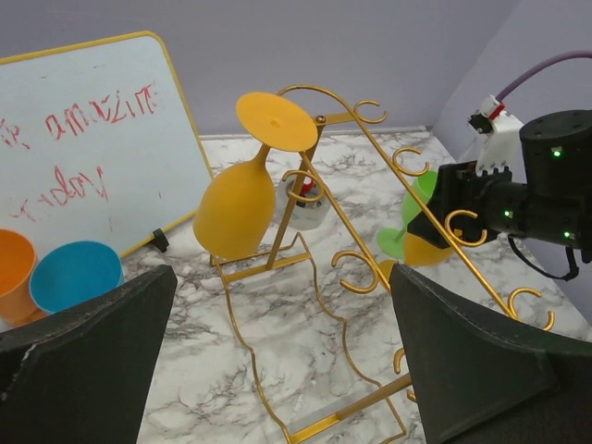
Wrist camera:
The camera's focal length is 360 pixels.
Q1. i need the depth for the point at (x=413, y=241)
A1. Roughly 57.5 cm

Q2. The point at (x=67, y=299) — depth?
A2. Roughly 39.7 cm

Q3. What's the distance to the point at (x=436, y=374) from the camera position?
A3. Roughly 10.2 cm

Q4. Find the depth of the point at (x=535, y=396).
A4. Roughly 6.0 cm

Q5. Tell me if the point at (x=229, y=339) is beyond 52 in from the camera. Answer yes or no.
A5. No

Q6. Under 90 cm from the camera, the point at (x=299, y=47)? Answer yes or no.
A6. Yes

